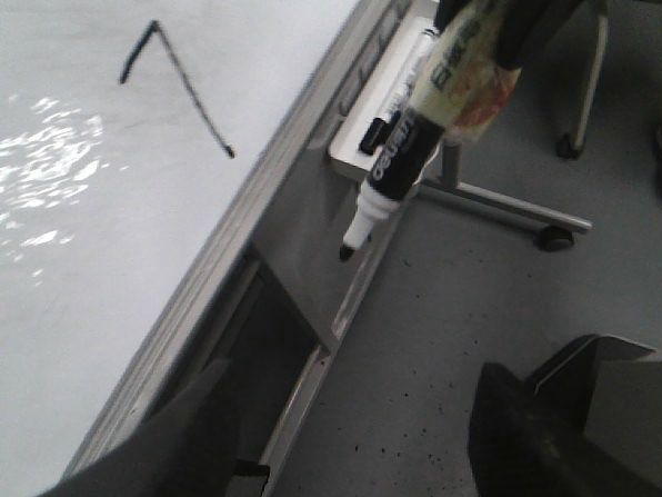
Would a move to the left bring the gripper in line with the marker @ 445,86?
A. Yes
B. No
B
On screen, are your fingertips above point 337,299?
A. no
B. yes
A
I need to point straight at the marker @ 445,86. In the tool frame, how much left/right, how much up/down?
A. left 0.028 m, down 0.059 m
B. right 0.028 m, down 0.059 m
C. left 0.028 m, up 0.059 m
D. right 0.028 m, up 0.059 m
D
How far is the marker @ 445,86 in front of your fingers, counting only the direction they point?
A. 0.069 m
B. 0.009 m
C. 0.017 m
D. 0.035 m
A
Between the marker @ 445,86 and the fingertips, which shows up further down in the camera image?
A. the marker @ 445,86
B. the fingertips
B
